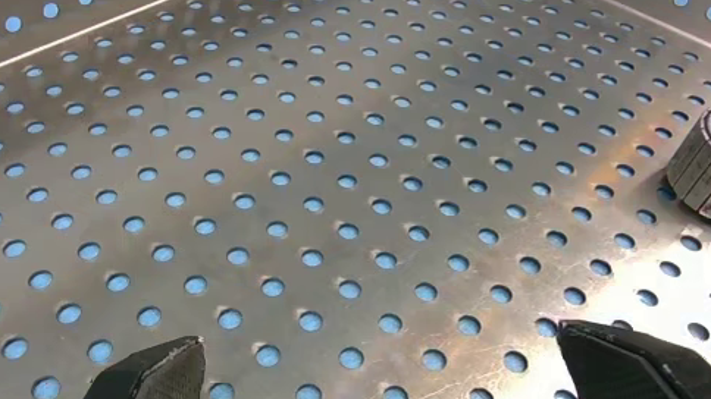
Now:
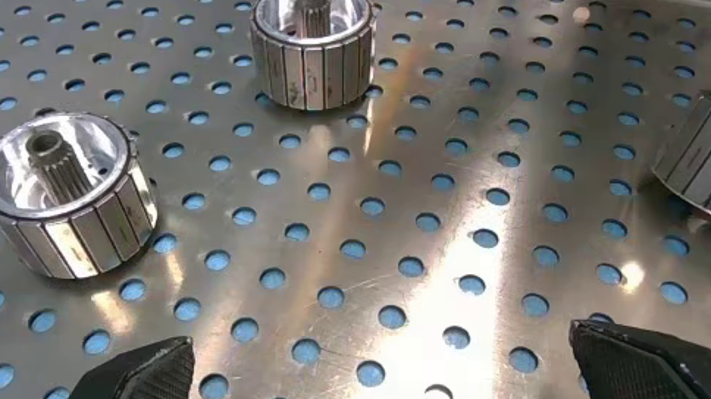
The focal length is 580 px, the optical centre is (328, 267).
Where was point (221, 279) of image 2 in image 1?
hidden
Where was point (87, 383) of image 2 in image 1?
on the gripper
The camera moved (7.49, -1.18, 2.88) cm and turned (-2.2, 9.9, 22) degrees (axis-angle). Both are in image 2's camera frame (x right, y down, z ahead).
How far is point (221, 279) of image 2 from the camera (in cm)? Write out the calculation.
Same point in image 1: hidden, so can't triangulate
Depth by eye ≈ 14.4 cm
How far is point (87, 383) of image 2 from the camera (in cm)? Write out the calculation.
Same point in image 1: it moves with the camera, so can't triangulate
Depth by eye ≈ 8.0 cm
